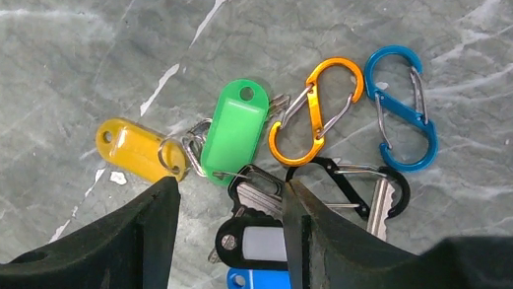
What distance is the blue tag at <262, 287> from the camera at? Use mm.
Maybe 174 mm.

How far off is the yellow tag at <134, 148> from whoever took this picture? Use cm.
Close to 18.4 cm.

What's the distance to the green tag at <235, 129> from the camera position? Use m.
Roughly 0.171 m from the viewpoint.

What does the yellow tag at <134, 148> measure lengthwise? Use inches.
I'd put the yellow tag at <134, 148> at 2.0 in.

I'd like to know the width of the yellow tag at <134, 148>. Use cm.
That'd be about 2.3 cm.

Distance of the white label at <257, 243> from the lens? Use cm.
It's 16.7 cm away.

